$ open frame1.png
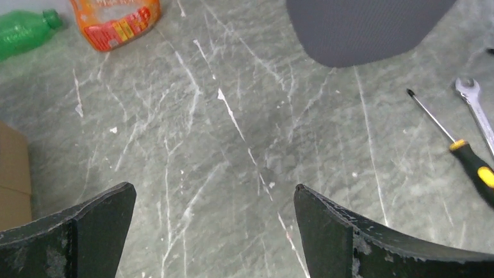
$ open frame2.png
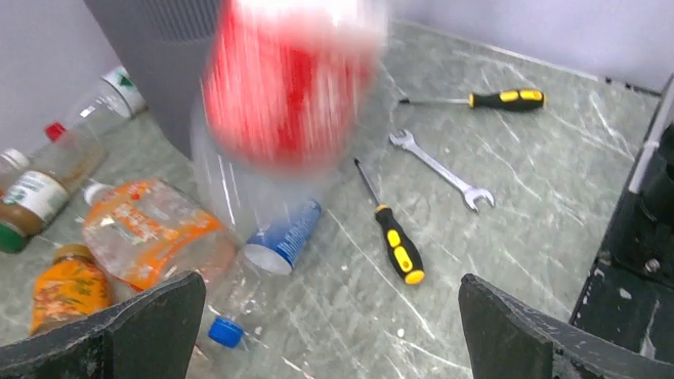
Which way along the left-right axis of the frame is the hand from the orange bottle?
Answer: right
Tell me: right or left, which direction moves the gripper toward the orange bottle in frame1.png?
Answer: left
